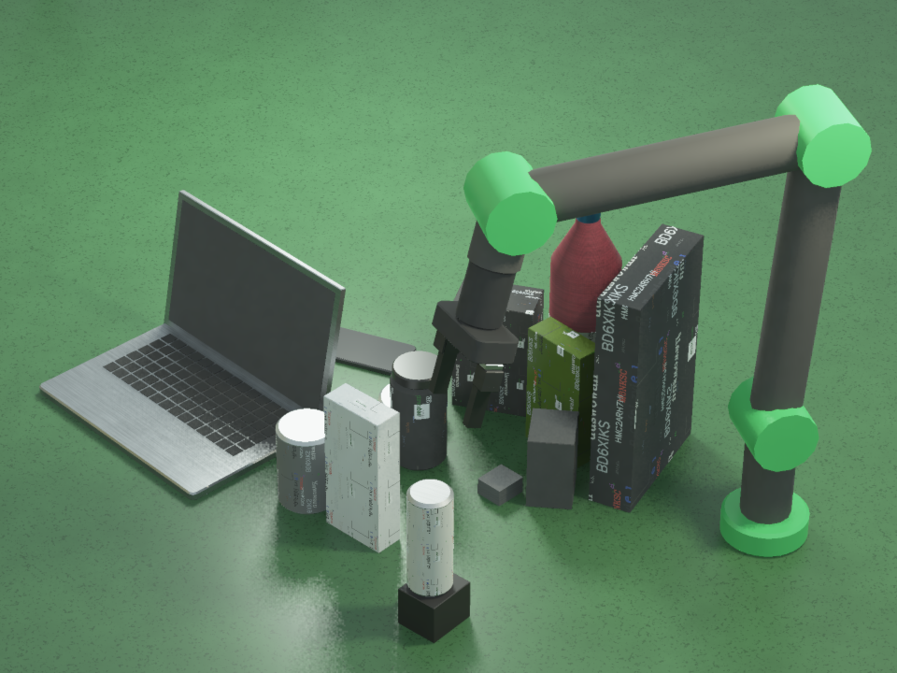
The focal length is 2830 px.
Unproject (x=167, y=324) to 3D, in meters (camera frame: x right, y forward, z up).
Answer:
(-0.371, 3.748, 0.015)

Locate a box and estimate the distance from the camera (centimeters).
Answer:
(434, 609), 321.2 centimeters

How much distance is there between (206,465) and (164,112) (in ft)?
2.947

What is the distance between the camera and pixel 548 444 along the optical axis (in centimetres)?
339.4

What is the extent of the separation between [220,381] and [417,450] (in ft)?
1.019

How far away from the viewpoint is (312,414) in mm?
3418

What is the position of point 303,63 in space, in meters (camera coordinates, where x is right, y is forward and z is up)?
(-0.224, 4.362, 0.421)

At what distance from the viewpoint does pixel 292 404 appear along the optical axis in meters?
3.596

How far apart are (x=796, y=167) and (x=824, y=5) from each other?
4.883 ft

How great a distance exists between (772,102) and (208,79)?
855 millimetres

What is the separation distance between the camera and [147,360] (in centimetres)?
368.0

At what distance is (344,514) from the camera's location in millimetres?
3390

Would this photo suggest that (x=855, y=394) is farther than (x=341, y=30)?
No

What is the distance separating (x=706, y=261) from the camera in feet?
12.814

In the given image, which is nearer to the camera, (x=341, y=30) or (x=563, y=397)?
(x=563, y=397)

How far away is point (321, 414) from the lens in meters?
3.419

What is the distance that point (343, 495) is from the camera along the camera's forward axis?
11.072ft

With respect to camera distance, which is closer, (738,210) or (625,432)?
(625,432)
